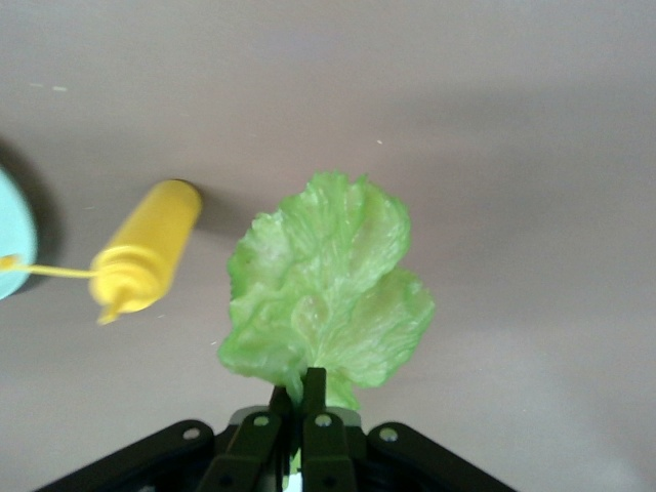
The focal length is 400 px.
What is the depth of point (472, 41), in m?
0.330
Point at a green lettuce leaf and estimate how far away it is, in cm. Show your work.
Location: (324, 297)
Edge pixels: (282, 384), (379, 190)
Span in the image = sqrt((379 - 282)^2 + (384 - 190)^2) = 217 px
Real span ≈ 8.9 cm
Distance from the camera = focal length * real span / span in the image = 400 * 8.9 / 217 = 16.4 cm
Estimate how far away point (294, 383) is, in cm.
15.9
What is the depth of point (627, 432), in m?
0.596
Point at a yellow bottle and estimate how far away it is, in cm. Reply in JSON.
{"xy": [135, 265], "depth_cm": 25.0}
